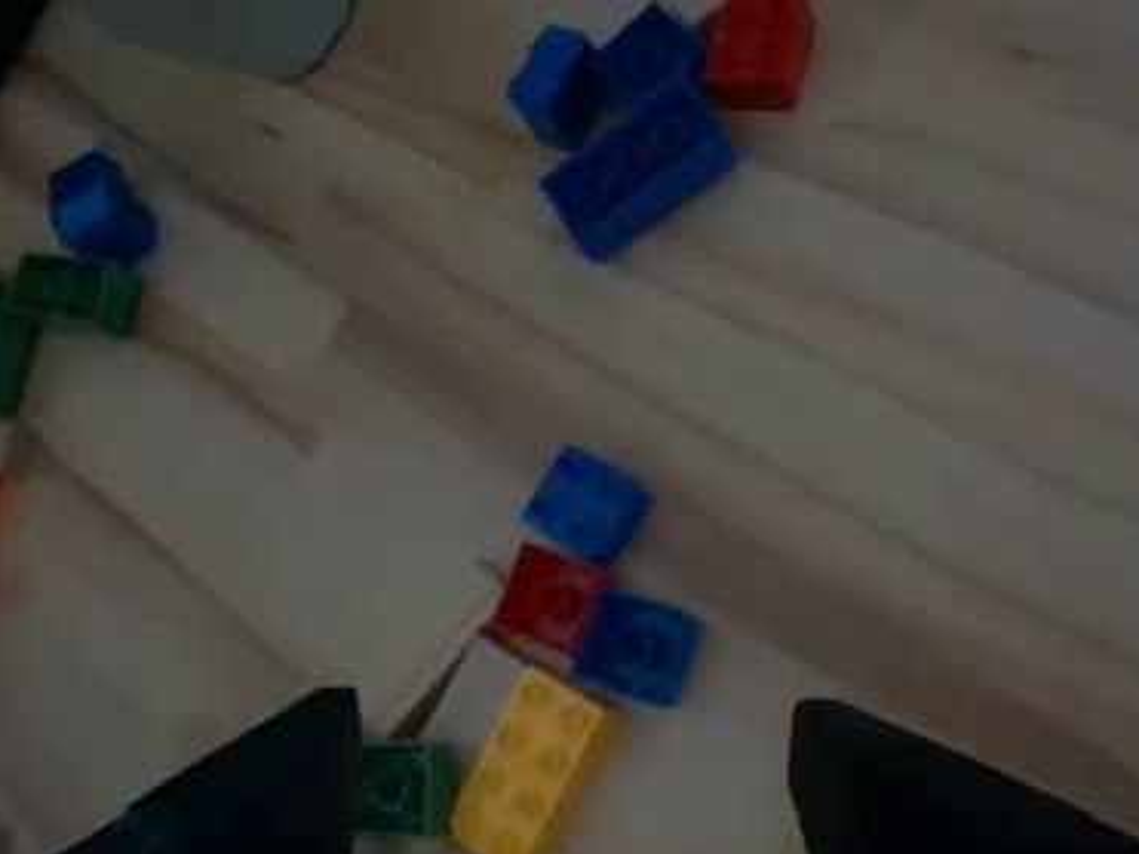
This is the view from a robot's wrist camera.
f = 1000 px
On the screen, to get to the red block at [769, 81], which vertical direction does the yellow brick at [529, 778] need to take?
up
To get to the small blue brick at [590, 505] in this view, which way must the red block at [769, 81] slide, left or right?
left
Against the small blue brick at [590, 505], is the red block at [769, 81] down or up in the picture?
up
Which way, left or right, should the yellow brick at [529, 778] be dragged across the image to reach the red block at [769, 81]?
right
